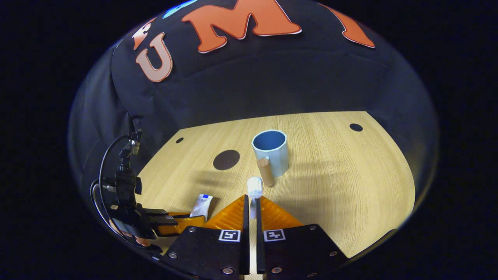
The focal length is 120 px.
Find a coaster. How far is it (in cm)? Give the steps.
Location: (226, 160)
Edges: (213, 166), (239, 153)
Size in pixels = sqrt((239 - 213)^2 + (166 - 153)^2) = 29 px
Physical size ≈ 9.6 cm
Depth = focal length * physical size / size in pixels = 120 * 9.6 / 29 = 39.7 cm
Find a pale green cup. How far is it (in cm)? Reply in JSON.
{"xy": [271, 153], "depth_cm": 23.1}
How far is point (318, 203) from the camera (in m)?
0.197
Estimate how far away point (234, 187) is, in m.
0.298
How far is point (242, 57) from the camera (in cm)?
34.6
